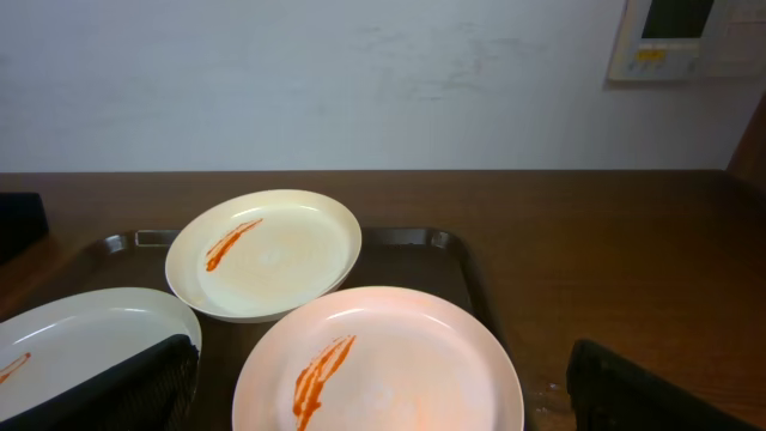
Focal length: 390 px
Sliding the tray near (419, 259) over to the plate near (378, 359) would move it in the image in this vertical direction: down.
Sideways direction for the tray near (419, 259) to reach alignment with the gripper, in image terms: left.
